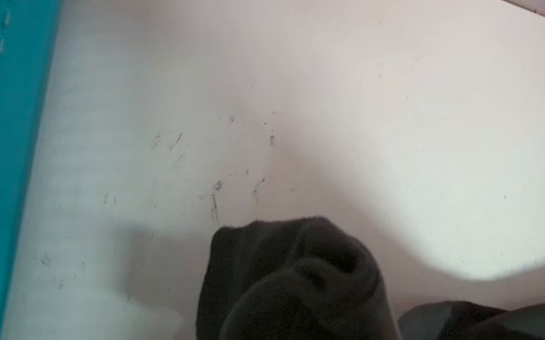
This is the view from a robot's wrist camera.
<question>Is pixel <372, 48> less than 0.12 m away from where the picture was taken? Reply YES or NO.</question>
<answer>NO</answer>
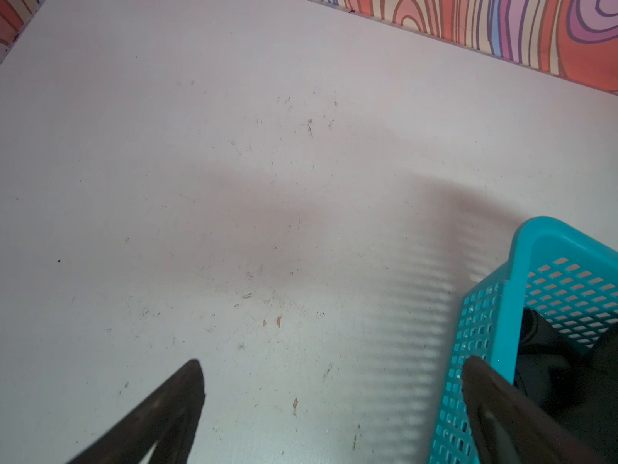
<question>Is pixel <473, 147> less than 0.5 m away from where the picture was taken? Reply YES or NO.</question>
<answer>YES</answer>
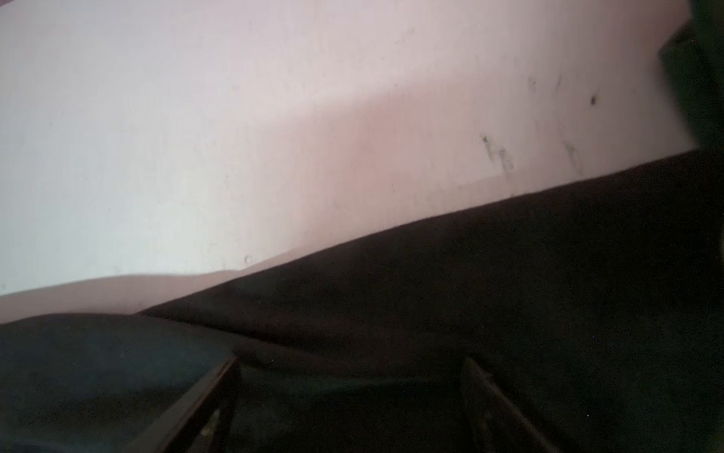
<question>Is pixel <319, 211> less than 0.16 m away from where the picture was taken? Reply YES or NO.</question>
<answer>YES</answer>
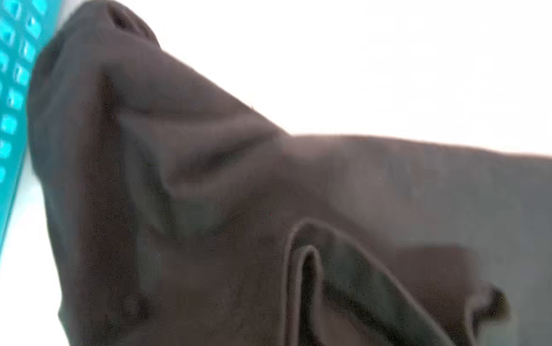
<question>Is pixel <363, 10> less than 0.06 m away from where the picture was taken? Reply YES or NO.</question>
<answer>NO</answer>
